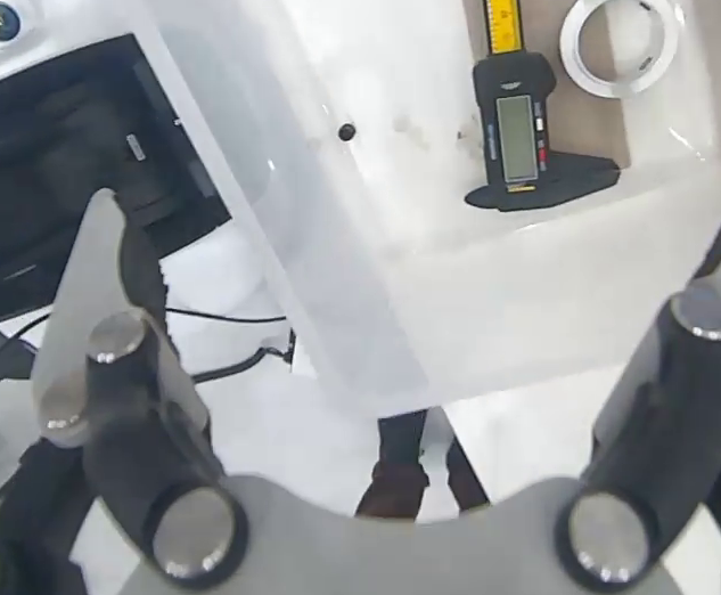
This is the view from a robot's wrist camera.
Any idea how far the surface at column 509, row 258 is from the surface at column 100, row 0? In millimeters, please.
roughly 659 millimetres

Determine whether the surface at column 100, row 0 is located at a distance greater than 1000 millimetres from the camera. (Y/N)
N

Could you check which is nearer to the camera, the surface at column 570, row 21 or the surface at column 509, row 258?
the surface at column 570, row 21

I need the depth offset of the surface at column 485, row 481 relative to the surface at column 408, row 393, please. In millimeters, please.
roughly 156 millimetres

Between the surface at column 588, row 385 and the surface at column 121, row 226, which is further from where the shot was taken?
the surface at column 588, row 385

